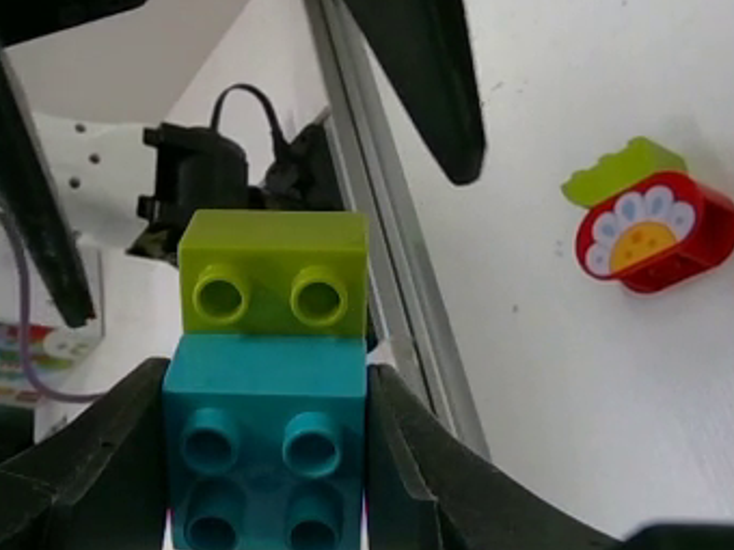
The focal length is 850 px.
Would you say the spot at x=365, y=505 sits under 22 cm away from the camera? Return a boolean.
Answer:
true
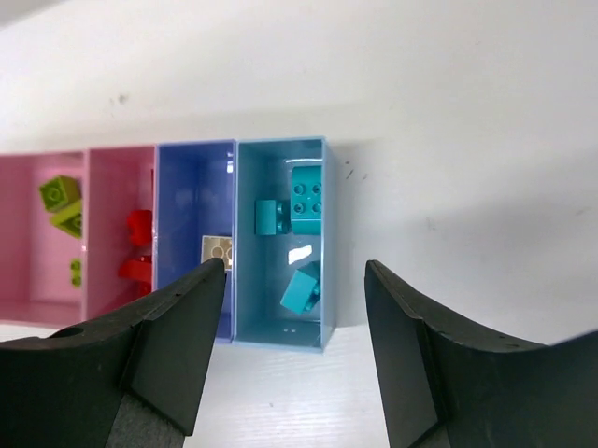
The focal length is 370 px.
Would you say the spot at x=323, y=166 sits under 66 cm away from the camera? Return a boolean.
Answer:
true
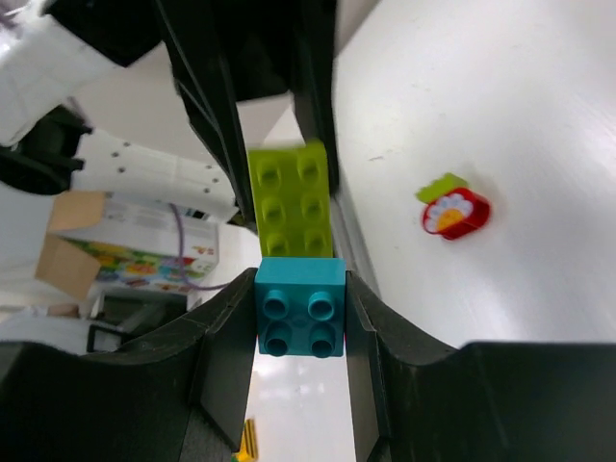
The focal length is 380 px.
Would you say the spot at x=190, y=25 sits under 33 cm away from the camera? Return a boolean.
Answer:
true
